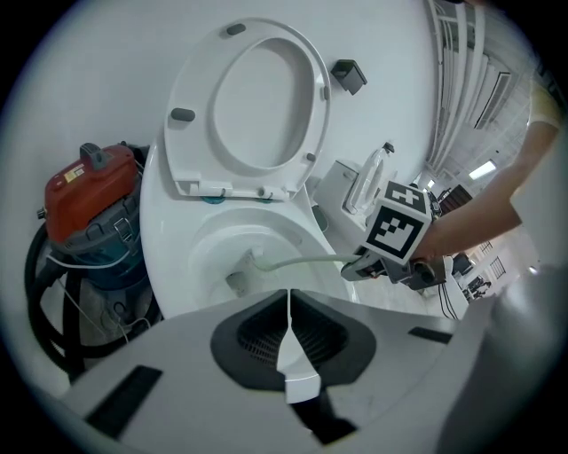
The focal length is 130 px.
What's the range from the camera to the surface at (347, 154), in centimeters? 99 centimeters
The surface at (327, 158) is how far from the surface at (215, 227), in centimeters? 94 centimeters
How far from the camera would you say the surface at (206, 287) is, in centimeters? 23 centimeters
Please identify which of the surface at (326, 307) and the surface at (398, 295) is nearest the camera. the surface at (326, 307)
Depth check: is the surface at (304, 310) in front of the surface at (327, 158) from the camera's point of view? yes
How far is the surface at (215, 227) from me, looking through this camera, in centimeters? 28 centimeters
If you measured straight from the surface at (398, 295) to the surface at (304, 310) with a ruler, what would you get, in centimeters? 178 centimeters
